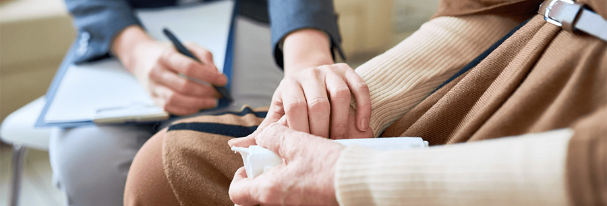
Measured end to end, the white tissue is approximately 15.9 centimeters.
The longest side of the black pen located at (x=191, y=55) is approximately 14.2 centimeters.
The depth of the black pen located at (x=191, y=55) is 74.4 centimeters.
